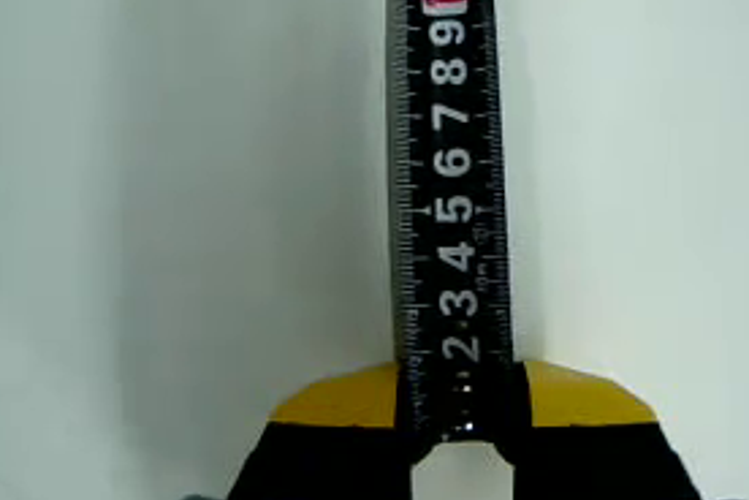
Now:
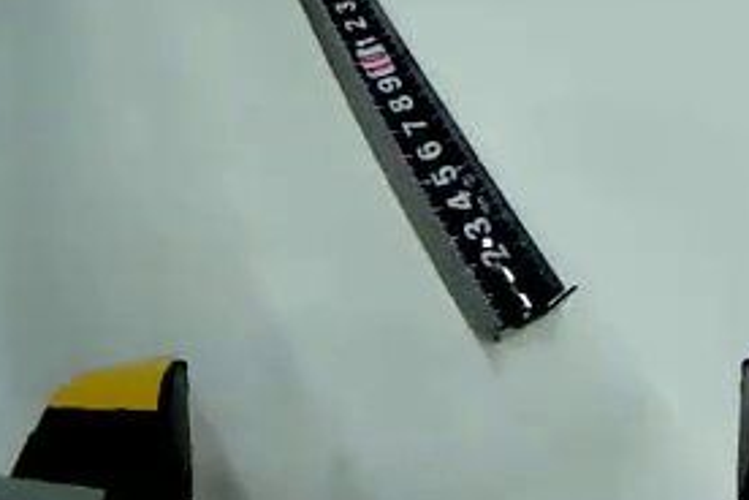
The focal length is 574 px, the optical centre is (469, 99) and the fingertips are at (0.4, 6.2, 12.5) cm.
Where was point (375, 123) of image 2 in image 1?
[399, 70]
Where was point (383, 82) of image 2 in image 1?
[440, 27]
